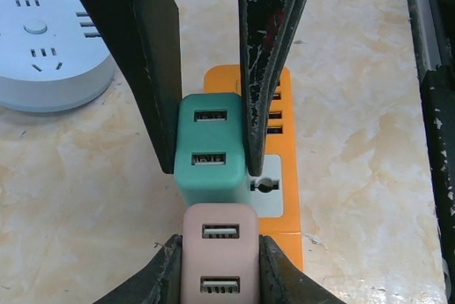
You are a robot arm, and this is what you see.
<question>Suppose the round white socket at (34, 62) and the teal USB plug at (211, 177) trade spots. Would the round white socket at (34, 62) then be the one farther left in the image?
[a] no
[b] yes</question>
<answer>a</answer>
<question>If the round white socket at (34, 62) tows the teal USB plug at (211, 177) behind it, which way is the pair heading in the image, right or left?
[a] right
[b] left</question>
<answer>b</answer>
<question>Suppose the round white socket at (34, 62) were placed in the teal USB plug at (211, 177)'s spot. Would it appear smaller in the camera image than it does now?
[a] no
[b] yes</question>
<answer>a</answer>
